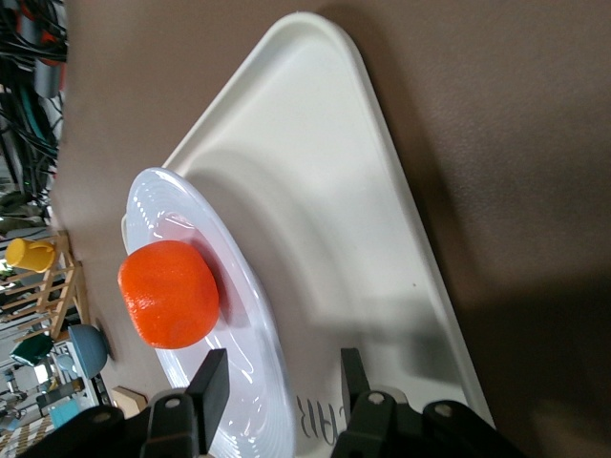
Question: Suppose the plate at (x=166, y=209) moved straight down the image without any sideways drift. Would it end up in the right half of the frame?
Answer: no

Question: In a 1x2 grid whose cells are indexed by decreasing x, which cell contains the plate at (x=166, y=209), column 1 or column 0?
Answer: column 1

